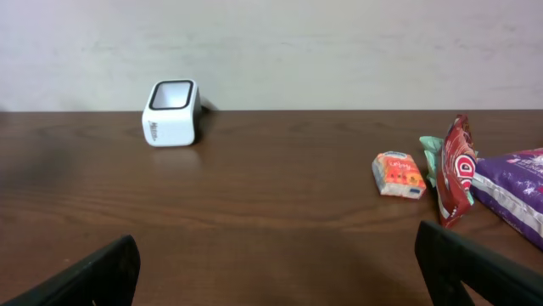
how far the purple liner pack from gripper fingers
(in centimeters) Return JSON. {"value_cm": 34.2}
